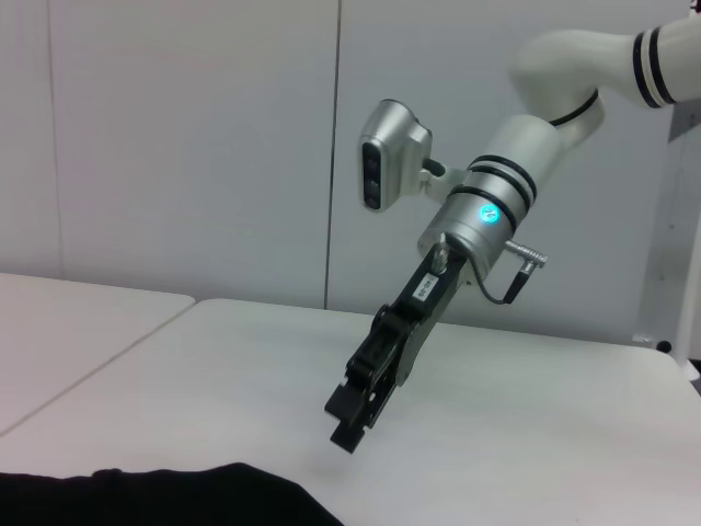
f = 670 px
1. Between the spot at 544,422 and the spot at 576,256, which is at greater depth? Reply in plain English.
That would be the spot at 576,256.
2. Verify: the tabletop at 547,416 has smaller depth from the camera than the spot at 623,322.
yes
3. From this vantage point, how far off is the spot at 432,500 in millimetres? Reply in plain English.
It's about 479 millimeters away.
